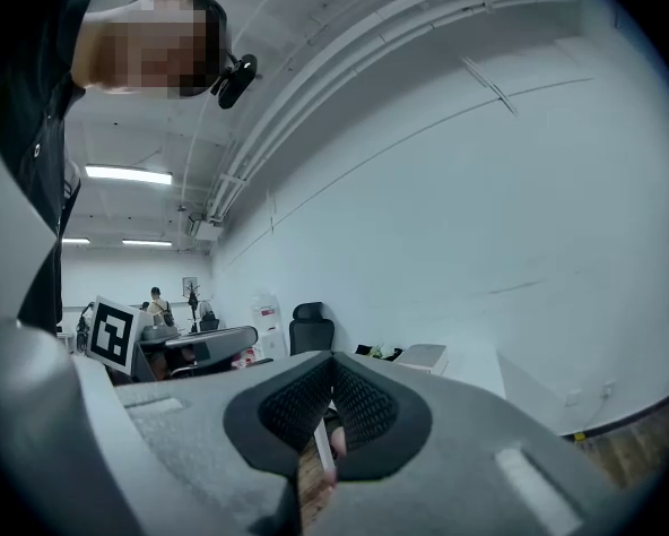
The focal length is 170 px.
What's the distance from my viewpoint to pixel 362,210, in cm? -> 121.7 centimetres
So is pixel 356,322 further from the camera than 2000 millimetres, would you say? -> no
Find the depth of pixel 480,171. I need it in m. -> 0.695 metres
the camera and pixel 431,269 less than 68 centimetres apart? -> no
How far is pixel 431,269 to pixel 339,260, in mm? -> 691 millimetres
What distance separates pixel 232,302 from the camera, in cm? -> 327.3 centimetres
